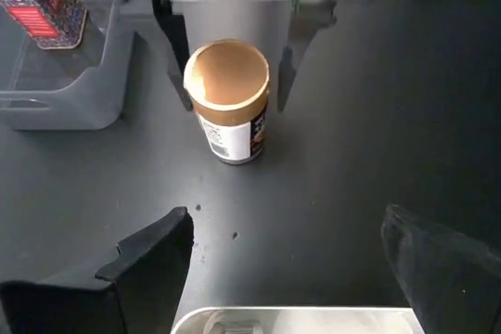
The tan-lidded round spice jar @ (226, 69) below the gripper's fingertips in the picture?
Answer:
no
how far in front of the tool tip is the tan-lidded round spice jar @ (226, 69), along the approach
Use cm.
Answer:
11.5 centimeters
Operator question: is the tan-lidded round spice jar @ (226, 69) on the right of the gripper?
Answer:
no
